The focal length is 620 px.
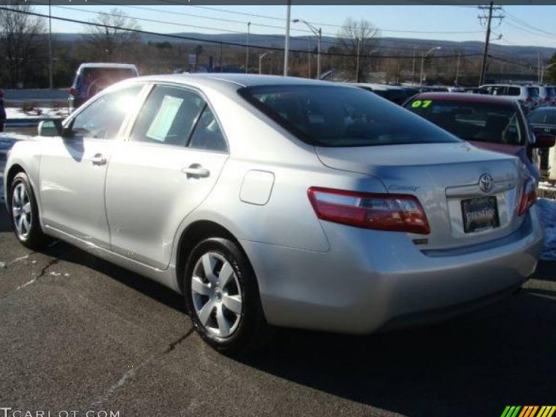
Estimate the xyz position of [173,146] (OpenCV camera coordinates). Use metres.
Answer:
(-0.68, -0.40, 4.05)

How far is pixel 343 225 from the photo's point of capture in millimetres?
3010

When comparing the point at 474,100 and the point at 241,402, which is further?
the point at 474,100

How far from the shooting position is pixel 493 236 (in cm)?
345

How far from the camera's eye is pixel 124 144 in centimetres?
440

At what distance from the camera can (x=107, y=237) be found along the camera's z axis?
4446 millimetres

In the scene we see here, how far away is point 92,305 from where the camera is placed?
14.4ft

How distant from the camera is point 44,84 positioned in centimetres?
6697

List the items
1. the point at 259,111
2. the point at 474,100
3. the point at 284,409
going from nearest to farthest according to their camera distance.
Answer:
the point at 284,409, the point at 259,111, the point at 474,100

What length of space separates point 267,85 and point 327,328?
172 cm

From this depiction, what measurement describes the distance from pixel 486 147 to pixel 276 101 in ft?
10.8

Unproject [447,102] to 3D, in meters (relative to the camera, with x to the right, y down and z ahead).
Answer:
(2.11, -1.31, 7.75)

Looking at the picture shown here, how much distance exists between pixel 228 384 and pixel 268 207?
0.96 meters

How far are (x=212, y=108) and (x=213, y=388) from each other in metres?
1.70

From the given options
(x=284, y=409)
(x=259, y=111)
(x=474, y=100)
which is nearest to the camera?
(x=284, y=409)

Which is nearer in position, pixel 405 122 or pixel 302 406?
pixel 302 406

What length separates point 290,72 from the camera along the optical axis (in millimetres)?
74240

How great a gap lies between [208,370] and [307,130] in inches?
58.1

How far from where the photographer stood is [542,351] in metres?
3.82

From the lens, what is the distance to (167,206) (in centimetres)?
388

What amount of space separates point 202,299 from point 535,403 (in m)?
1.91

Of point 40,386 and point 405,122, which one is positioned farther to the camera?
point 405,122

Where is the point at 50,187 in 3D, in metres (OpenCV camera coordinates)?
(-1.86, -0.17, 5.08)
